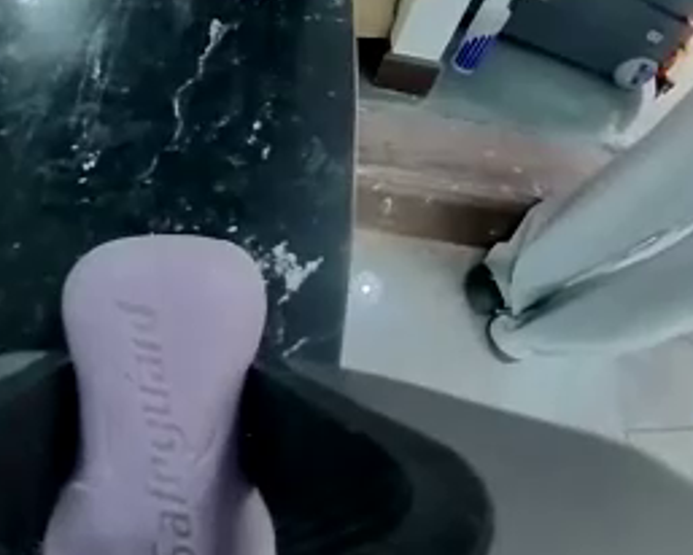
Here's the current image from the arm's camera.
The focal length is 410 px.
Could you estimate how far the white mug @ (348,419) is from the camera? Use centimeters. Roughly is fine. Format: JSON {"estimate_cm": null}
Give the pixel coordinates of a black marble counter. Format: JSON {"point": [63, 130]}
At what distance from the camera does the spot at pixel (79,383) appear? Use centimeters. Roughly is fine. Format: JSON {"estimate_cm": 9}
